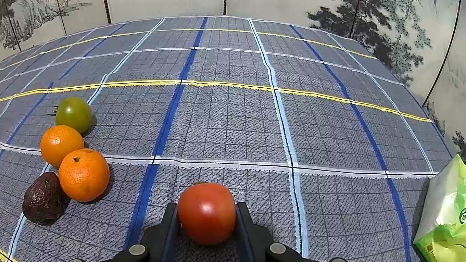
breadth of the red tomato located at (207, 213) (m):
0.03
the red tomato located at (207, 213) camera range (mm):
100
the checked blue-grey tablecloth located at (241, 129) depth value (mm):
177
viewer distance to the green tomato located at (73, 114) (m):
0.16
